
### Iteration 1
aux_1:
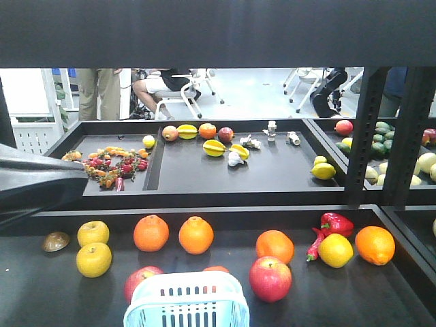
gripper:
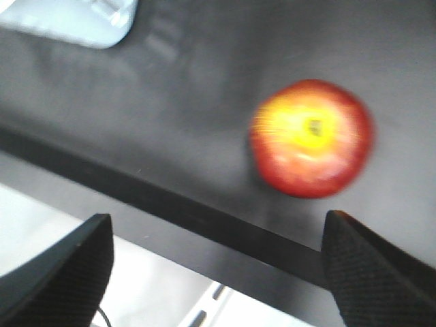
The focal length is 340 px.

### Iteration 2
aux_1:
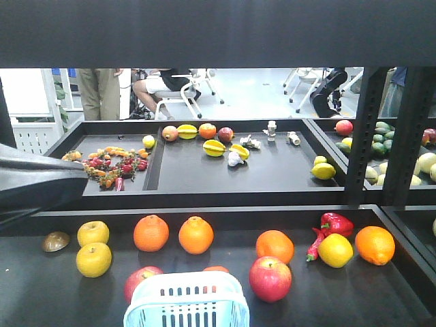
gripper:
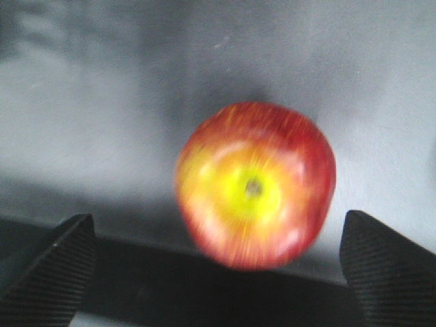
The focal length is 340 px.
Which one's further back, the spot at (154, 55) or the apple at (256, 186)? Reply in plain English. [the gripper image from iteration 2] The spot at (154, 55) sits farther back.
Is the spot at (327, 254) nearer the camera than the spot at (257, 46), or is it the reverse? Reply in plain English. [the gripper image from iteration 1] It's the spot at (327, 254).
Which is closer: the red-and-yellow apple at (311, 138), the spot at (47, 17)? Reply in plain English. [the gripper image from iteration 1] The red-and-yellow apple at (311, 138) is the nearer one.
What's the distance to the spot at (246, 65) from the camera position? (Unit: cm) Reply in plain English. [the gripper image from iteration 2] I'd estimate 17.5 cm.
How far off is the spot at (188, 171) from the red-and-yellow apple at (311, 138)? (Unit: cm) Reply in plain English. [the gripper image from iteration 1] It's about 11.1 cm.
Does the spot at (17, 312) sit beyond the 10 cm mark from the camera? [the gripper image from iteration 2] No.
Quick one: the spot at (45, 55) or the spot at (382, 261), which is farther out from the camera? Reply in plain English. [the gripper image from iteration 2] Farther: the spot at (45, 55)
